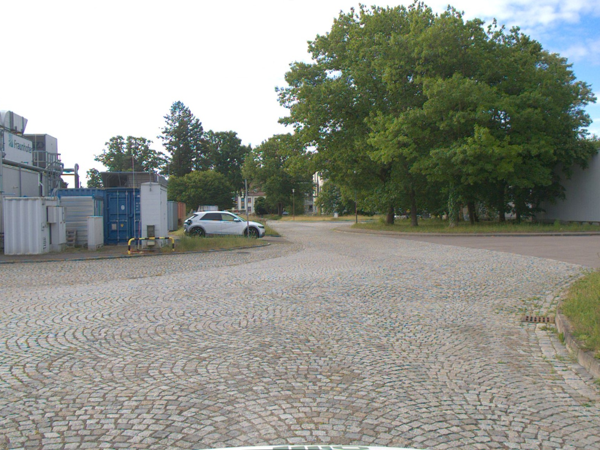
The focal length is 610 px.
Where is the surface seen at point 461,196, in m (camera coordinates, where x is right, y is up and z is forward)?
(10.68, 1.79, 40.36)

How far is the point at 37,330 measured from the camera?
814 centimetres

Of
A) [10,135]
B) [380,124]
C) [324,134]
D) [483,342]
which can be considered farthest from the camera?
[324,134]

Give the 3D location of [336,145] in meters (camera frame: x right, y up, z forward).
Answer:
(2.79, 5.71, 45.87)

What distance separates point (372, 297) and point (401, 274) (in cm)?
382

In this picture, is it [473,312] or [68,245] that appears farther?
[68,245]

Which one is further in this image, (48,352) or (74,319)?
(74,319)

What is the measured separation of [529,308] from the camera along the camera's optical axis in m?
10.5

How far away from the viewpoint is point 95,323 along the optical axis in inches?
333

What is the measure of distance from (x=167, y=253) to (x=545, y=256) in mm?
13836

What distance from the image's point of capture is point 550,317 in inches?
380

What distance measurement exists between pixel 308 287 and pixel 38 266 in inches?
453

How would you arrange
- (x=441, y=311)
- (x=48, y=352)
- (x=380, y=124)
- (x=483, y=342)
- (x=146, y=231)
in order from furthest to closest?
(x=380, y=124) > (x=146, y=231) > (x=441, y=311) > (x=483, y=342) > (x=48, y=352)

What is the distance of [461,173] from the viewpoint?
3872cm

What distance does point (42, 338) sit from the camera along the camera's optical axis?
738cm

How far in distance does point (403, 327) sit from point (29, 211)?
59.3ft

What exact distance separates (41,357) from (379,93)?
133 feet

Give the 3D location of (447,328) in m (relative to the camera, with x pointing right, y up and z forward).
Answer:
(2.08, -1.39, 8.58)

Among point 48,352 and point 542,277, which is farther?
point 542,277

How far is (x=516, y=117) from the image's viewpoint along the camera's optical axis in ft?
116

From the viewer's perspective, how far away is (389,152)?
123ft

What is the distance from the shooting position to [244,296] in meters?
11.6

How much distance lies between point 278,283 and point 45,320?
562 centimetres
